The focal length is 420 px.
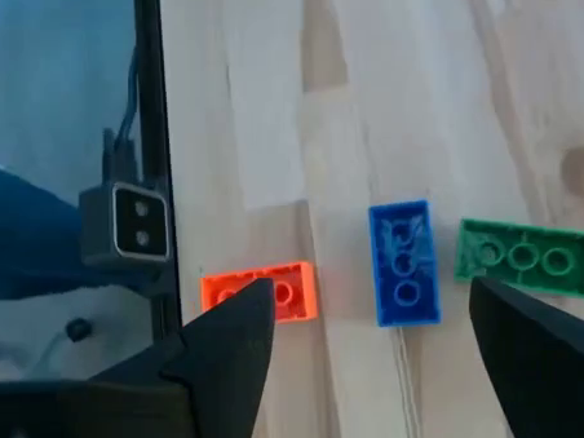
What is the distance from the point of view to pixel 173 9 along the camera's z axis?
33.0cm

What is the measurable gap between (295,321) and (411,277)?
0.08m

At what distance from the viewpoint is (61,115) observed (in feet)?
4.80

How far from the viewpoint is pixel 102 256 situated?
0.24 metres

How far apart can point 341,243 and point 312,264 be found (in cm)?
2.2

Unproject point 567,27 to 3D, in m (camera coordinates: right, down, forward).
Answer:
(0.162, -0.113, 0.229)

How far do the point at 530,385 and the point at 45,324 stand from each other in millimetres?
1570

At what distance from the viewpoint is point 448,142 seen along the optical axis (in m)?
0.24

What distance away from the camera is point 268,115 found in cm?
28.4

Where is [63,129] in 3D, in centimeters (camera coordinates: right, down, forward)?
(-73.6, -29.0, 144.6)

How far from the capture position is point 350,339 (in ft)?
0.79

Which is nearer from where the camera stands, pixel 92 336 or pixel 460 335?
pixel 460 335

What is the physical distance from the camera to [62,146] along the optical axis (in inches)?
56.40

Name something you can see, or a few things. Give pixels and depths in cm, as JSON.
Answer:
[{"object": "green block", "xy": [526, 256], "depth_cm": 19.8}, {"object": "red block", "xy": [287, 293], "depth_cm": 24.0}, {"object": "blue block", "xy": [403, 262], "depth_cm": 21.9}]

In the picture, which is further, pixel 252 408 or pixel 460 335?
pixel 460 335

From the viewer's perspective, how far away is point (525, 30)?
0.777 ft

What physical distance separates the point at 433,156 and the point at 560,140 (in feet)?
0.23
